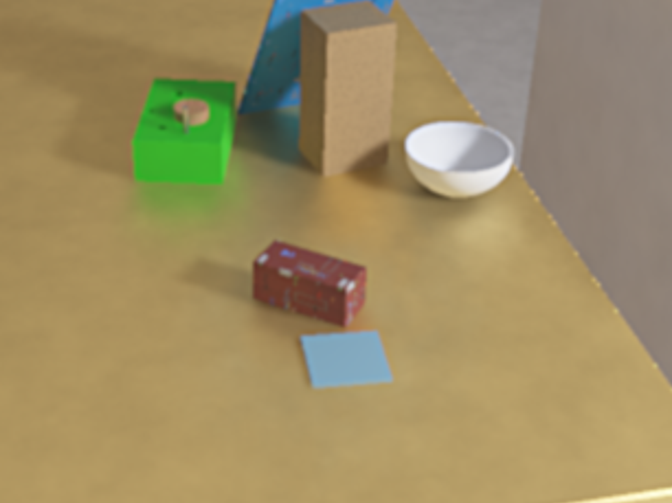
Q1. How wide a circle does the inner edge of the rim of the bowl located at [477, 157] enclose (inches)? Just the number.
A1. 3.7

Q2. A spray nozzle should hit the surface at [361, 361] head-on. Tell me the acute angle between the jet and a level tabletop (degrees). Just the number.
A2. 90

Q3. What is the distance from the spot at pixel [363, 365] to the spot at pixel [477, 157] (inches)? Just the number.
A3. 13.1

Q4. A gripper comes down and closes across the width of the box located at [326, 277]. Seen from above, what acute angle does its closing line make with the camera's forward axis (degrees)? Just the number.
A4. 26

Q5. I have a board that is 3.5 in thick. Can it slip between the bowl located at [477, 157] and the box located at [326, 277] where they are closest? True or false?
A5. true

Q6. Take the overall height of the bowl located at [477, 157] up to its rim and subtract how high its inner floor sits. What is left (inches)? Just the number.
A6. 1.4

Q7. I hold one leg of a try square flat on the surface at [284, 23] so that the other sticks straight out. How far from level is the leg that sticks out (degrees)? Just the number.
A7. 32

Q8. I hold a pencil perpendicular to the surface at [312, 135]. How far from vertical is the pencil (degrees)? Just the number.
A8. 90

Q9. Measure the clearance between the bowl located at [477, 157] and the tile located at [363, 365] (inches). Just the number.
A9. 8.1

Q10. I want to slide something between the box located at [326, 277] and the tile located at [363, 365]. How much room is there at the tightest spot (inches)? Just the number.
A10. 0.4

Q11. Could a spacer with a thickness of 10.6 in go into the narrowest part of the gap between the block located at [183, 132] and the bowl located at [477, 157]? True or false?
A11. false

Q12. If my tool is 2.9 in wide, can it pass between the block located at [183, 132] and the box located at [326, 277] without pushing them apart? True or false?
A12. true

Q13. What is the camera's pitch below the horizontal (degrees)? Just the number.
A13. 33

